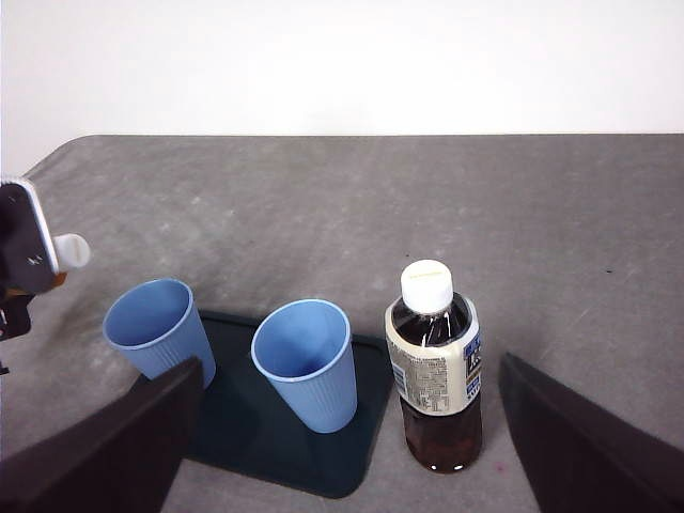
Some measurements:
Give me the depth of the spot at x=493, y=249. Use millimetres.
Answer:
579 mm or so.
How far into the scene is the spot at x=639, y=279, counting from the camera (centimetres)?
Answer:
Roughly 51.1 cm from the viewpoint.
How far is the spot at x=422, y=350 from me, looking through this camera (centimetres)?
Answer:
29.5 cm or so.
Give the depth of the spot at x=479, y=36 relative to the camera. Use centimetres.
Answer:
66.9 cm.
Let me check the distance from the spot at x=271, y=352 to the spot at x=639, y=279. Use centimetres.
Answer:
I get 38.9 cm.
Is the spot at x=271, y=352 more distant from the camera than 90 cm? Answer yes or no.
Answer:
no
